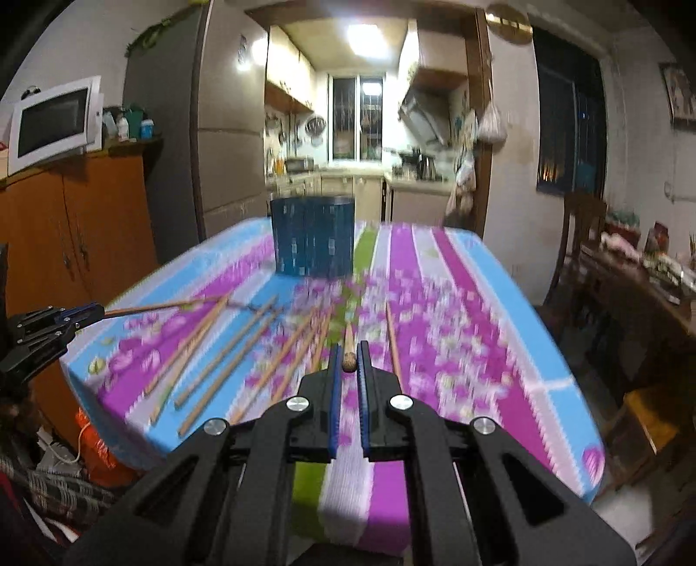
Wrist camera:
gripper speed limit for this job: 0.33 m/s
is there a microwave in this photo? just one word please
yes

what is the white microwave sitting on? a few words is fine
on top of a brown wooden cabinet

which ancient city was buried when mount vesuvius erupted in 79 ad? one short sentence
pompeii was buried by the eruption.

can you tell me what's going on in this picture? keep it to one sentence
a robot gripper points at a table with a colorful striped, floral cover, where several wooden sticks lie near a dark blue container, with a kitchen in the background.

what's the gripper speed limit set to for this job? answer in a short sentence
the gripper speed limit is 0.33 m/s.

I'm trying to figure out how much farther back the dark blue holder at (x=312, y=237) is than the spot at pixel (x=314, y=343). Any idea? Measure in mm.
120 millimetres.

